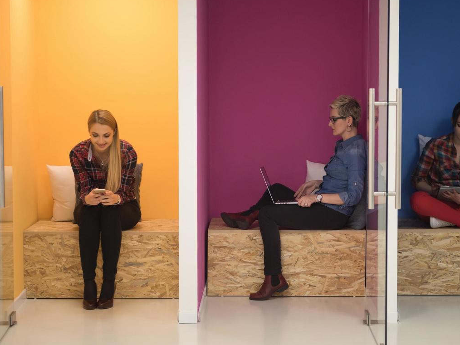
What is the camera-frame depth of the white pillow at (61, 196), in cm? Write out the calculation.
Edges: (59, 165), (65, 221)
Real size parallel to the image plane ≈ 37.8 cm
Apparent size = √((65 - 59)² + (221 - 165)²) = 56 px
Focal length ≈ 680 px
Distance = focal length · real size / apparent size = 680 · 37.8 / 56 = 459.0 cm
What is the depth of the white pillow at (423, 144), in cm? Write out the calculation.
Edges: (432, 137), (419, 156)
Real size parallel to the image plane ≈ 16.9 cm
Apparent size = √((432 - 419)² + (156 - 137)²) = 23 px
Distance = focal length · real size / apparent size = 680 · 16.9 / 23 = 499.7 cm
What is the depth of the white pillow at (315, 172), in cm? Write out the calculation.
Edges: (307, 159), (307, 182)
Real size parallel to the image plane ≈ 15.9 cm
Apparent size = 182 - 159 = 23 px
Distance = focal length · real size / apparent size = 680 · 15.9 / 23 = 470.1 cm
